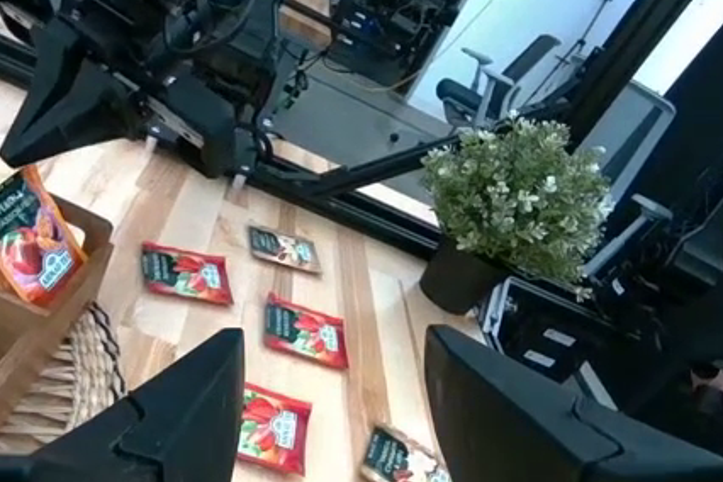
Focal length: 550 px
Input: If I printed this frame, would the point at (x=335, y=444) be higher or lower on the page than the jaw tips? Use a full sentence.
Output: The point at (x=335, y=444) is lower in the frame.
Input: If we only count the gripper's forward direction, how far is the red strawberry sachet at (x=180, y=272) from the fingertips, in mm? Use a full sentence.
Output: The forward offset of the red strawberry sachet at (x=180, y=272) from the gripper's fingertips along the gripper's axis is 336 mm.
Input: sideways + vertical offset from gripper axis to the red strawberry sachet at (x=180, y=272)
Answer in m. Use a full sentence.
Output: The in-plane displacement from the gripper axis to the red strawberry sachet at (x=180, y=272) amounts to 0.102 m left and 0.114 m down.
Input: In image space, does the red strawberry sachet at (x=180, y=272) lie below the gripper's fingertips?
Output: No.
